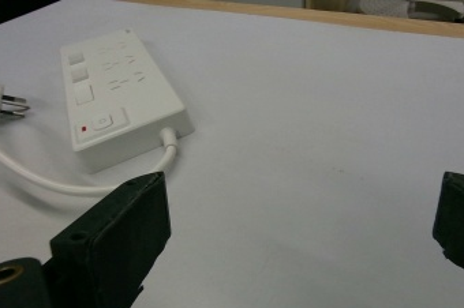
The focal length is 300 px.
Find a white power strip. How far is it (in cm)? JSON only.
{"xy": [124, 104], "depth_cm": 24.2}
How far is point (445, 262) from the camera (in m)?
0.155
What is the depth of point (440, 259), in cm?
15.6
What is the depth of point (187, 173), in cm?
21.5
